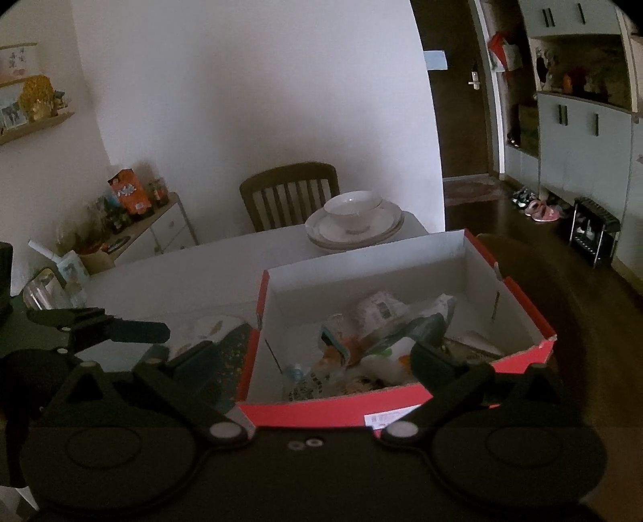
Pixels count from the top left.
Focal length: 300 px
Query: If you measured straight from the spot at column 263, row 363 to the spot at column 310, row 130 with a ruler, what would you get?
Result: About 117 cm.
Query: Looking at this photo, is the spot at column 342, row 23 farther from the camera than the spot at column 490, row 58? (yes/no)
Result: No.
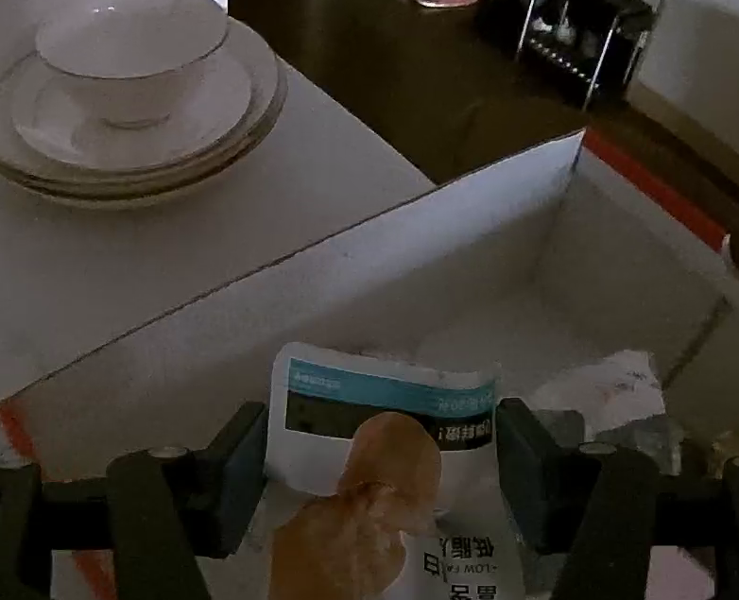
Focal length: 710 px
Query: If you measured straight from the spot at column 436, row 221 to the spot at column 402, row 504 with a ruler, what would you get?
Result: About 17 cm.
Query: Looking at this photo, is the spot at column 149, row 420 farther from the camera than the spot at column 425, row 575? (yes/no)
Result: Yes.
